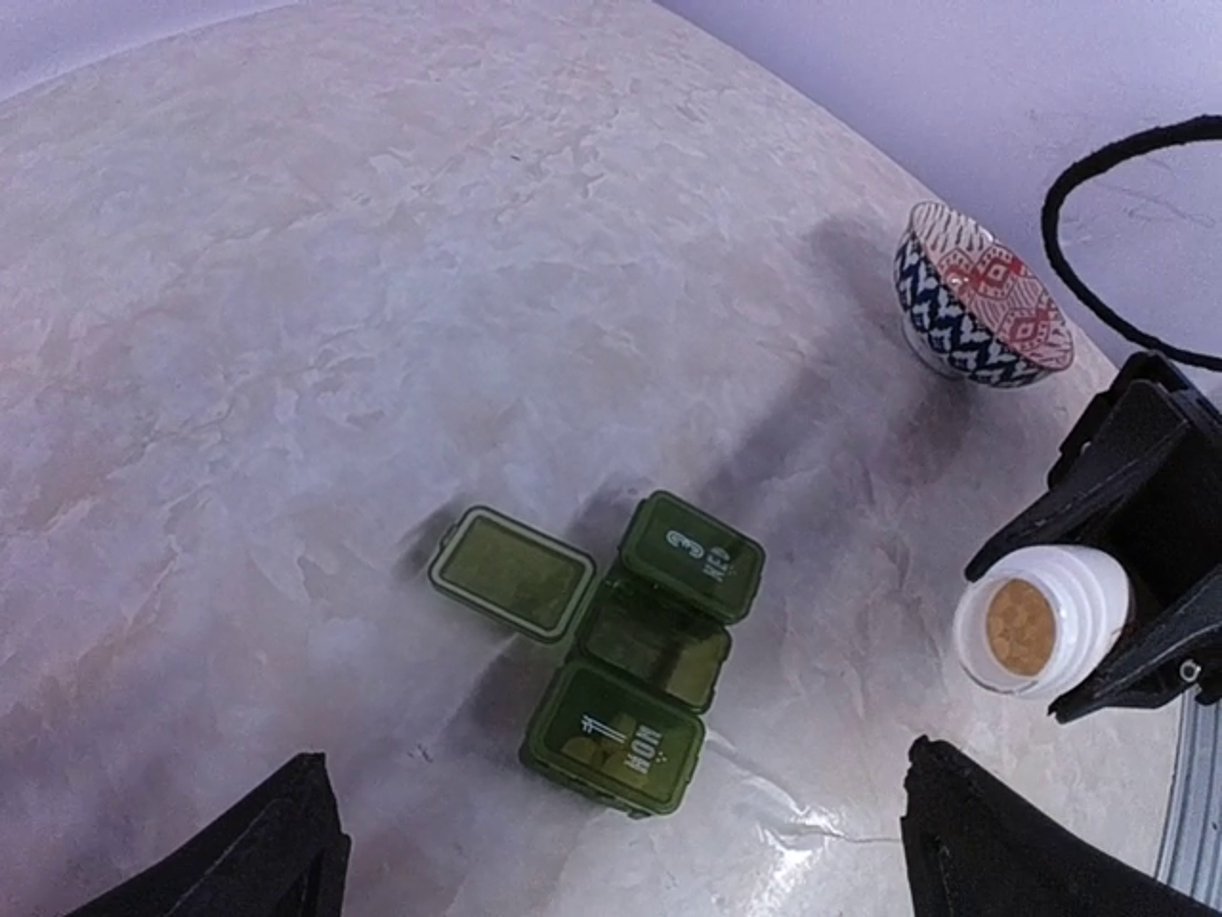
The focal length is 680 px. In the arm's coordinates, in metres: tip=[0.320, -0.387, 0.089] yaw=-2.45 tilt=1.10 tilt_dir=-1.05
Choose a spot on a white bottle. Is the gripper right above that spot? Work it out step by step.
White bottle: pixel (1079, 581)
Spot straight below the gripper: (519, 827)
Gap right in the image ≈ 0.087 m
Gap up in the image ≈ 0.030 m
Image right, in the arm's axes = (cos(yaw), sin(yaw)) = (cos(-2.45), sin(-2.45)) = (-0.770, -0.638)
Image up, in the arm's axes = (-sin(yaw), cos(yaw)) = (0.638, -0.770)
Move = gap right × image right + gap up × image up = 0.087 × (-0.770, -0.638) + 0.030 × (0.638, -0.770) = (-0.048, -0.079) m
Goal = tip + move = (0.320, -0.387) + (-0.048, -0.079) = (0.272, -0.466) m
Distance to move = √((-0.048)² + (-0.079)²) = 0.092 m
Lined up (within 0.02 m)? 0.092 ≥ 0.02, so no
